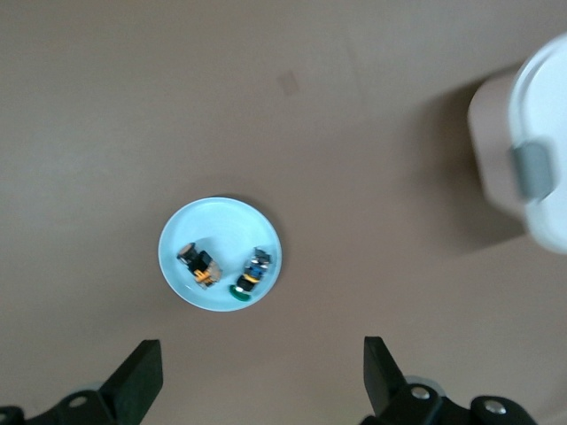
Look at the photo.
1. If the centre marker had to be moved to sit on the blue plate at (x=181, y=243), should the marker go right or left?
Left.
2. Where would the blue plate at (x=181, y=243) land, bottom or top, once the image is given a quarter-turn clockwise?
Top.
